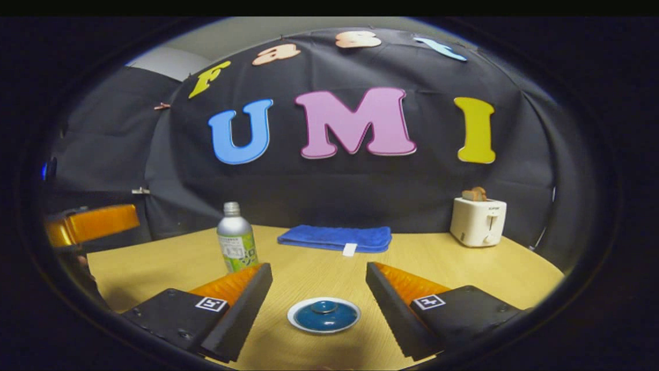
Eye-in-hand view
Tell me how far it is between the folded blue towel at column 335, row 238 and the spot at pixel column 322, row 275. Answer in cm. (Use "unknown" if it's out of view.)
21.6

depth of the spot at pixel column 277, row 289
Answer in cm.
27.7

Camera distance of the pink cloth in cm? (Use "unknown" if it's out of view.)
unknown

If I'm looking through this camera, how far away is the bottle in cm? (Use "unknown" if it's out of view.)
25.1

